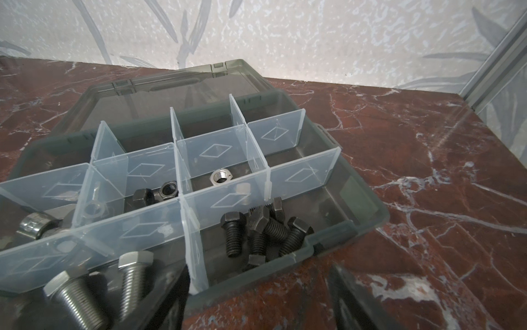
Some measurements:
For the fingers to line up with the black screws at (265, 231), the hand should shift 10 mm to the right.
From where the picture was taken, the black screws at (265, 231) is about 165 mm away.
